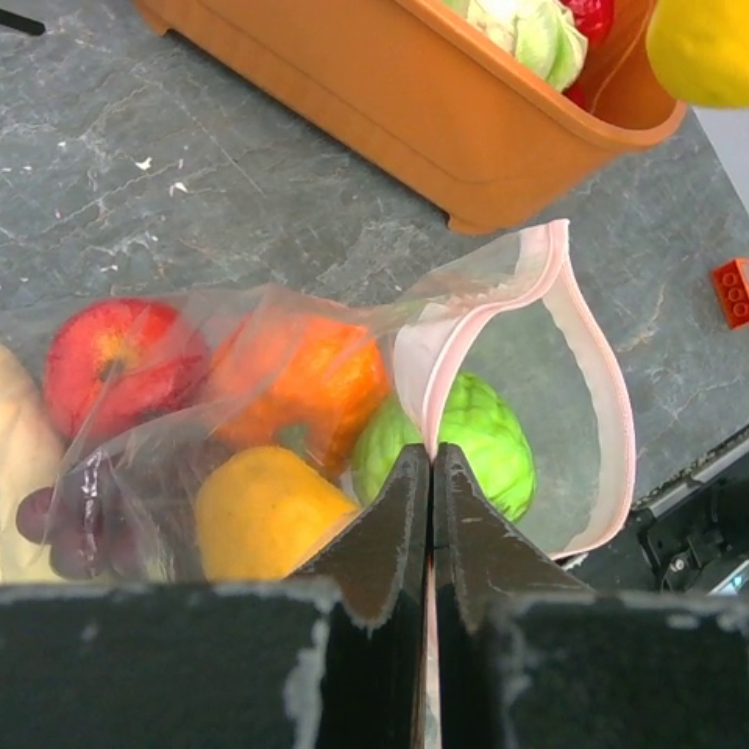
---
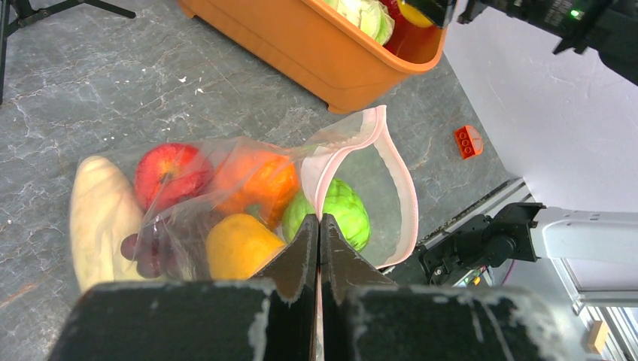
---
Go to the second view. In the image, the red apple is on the left.
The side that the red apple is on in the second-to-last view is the left.
